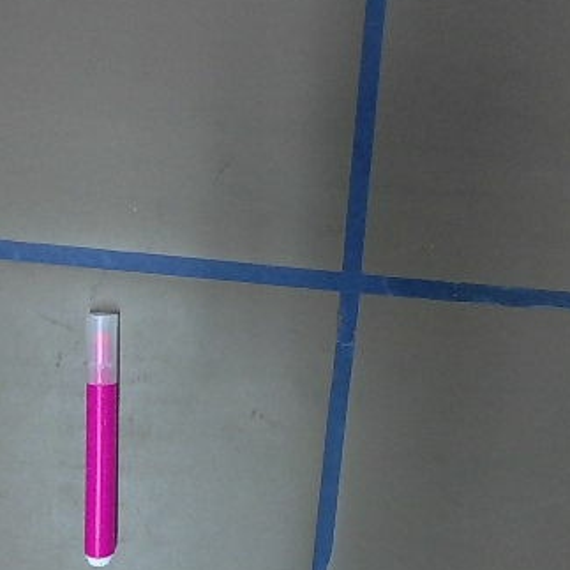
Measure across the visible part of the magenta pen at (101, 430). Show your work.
True span ≈ 13.0 cm
Endpoints: (101, 311), (101, 565)
Apparent span = 565 − 311 = 254 px
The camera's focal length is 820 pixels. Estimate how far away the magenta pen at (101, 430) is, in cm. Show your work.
Depth = focal length × true span ÷ apparent span = 820 × 13.0 ÷ 254 = 42.0 cm
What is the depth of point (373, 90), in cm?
39.1
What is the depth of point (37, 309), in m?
0.401
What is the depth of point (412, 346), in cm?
41.6
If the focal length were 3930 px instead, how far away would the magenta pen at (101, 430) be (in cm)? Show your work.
Depth = focal length × true span ÷ apparent span = 3930 × 13.0 ÷ 254 = 201.1 cm
